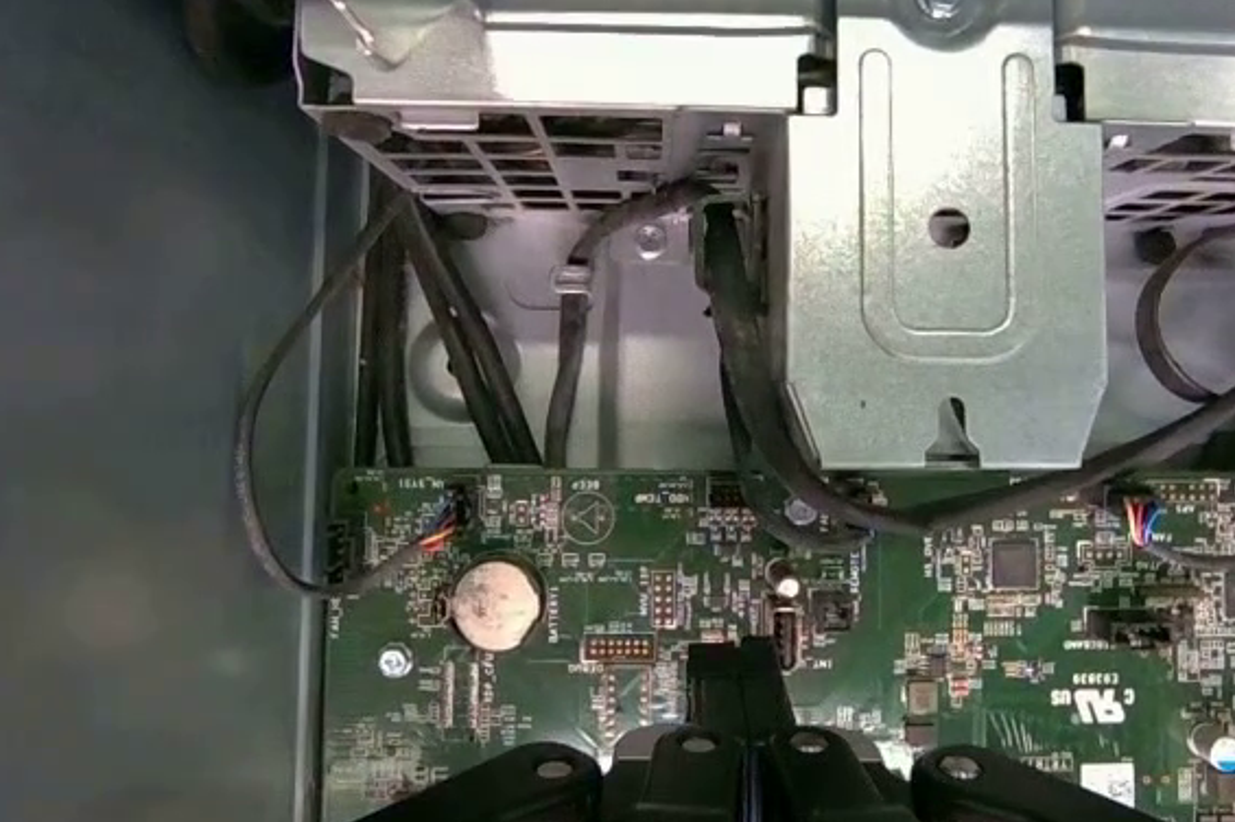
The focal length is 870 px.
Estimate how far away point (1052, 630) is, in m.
0.207
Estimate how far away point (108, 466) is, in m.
0.124
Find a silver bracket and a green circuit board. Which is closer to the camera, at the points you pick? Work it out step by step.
Silver bracket: pixel (938, 224), depth ≈ 13.0 cm
Green circuit board: pixel (1021, 637), depth ≈ 20.7 cm
Depths: 13.0 < 20.7
Closer: silver bracket
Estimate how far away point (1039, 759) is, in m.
0.205
